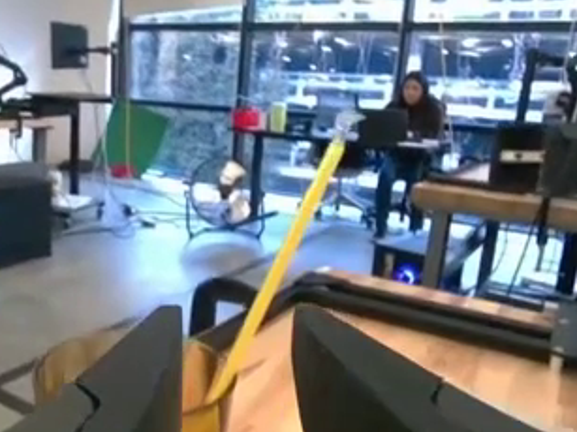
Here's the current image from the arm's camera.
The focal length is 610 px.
distance from camera to the spot at pixel 173,85:
220.5 in
lens-to-spot at pixel 431,301 distance:
33.4 in
camera depth of the spot at pixel 480,241:
120.3 in
range the spot at pixel 173,85 to the spot at pixel 480,241:
137.0 in
the spot at pixel 508,179 distance from the spot at pixel 301,365:
21.3 in
